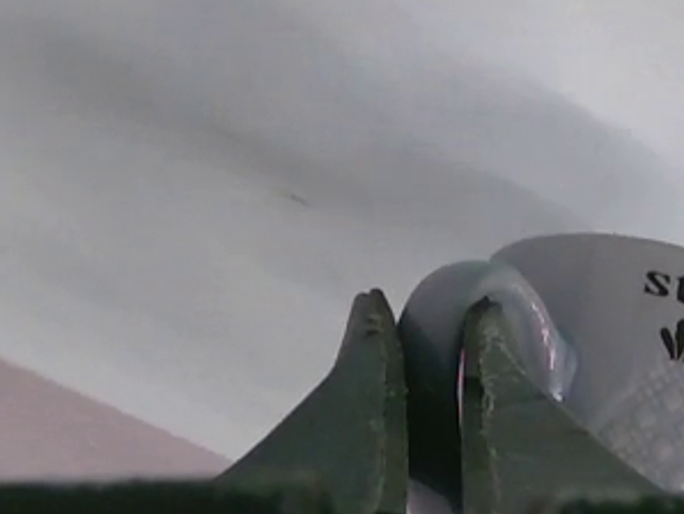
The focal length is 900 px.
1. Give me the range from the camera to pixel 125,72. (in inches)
Roughly 10.4in
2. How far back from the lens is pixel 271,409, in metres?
Roughly 0.379m
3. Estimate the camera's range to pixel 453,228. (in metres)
Roughly 0.274m
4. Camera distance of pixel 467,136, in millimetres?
Roughly 246mm
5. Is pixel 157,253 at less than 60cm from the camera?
Yes
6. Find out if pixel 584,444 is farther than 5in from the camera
No
